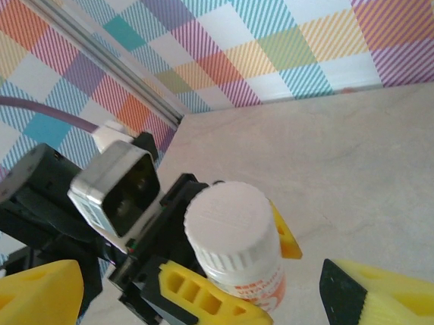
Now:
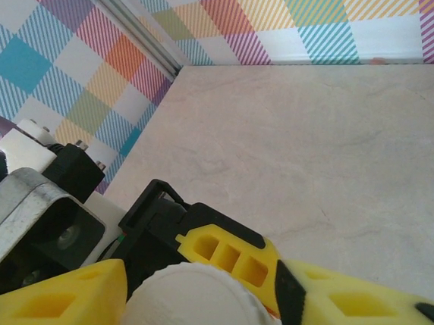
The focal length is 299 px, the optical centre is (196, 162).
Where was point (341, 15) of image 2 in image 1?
[311, 58]
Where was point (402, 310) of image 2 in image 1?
on the gripper
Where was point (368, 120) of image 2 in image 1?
[348, 136]
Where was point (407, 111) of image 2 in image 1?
[378, 125]
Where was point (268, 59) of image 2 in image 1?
[258, 100]
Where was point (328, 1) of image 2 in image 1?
[299, 49]
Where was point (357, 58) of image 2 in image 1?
[331, 90]
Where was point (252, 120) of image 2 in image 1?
[252, 151]
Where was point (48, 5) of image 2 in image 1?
[69, 77]
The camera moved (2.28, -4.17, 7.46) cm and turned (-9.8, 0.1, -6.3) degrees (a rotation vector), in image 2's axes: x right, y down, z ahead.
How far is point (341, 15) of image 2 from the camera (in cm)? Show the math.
In image 1: (311, 58)
Lens distortion: small
With the camera's turn undone = (311, 58) rotated by (9.8, -0.1, 6.3) degrees = (333, 11)
Disparity in x = 333 - 341 = -8 px, too small to triangulate
Depth ≈ 43.5 cm
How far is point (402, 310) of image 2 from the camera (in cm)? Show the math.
In image 1: it moves with the camera, so can't triangulate
Depth ≈ 6.0 cm
